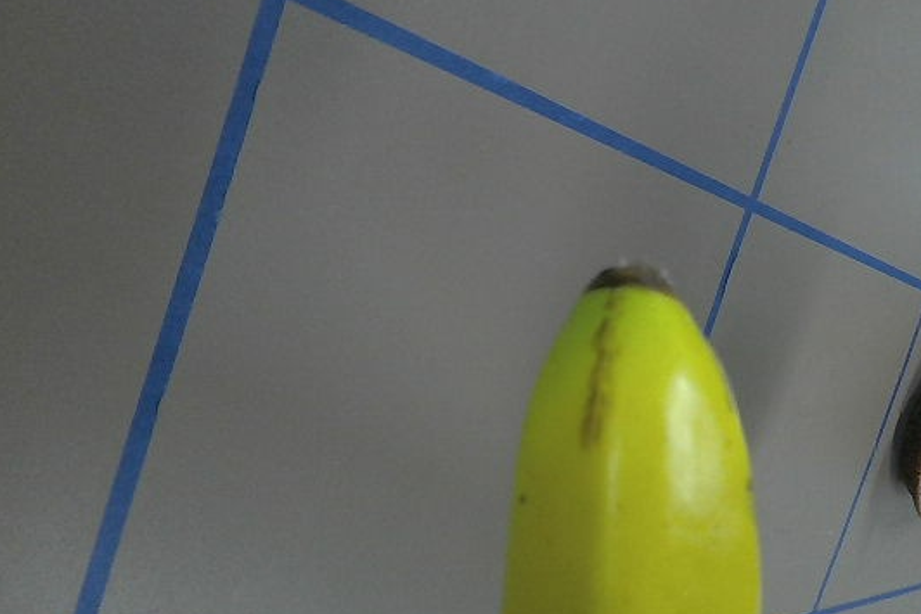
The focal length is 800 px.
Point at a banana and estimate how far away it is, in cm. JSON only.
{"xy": [631, 592], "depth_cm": 11.2}
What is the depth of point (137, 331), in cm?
34.1
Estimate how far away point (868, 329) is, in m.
0.82
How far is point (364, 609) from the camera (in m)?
0.47
